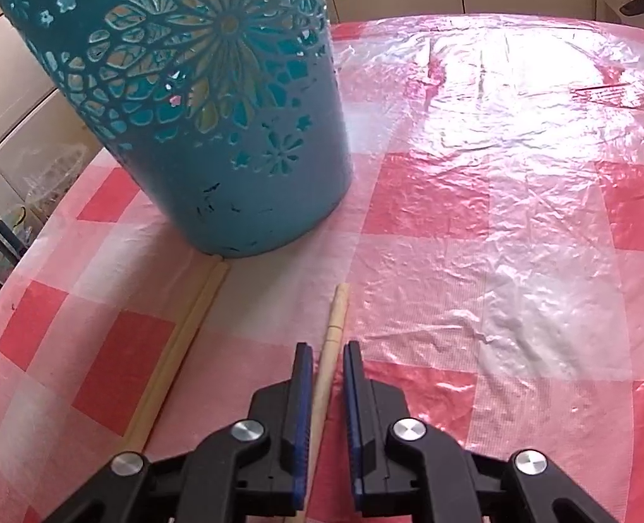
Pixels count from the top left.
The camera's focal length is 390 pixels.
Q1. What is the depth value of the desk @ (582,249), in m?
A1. Estimated at 0.130 m.

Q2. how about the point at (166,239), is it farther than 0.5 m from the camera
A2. no

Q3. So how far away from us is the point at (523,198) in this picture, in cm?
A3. About 15.5 cm.

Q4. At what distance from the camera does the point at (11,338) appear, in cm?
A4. Its depth is about 19.0 cm.

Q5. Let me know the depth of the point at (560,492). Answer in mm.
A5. Roughly 55 mm from the viewpoint.

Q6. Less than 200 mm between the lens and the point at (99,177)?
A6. no

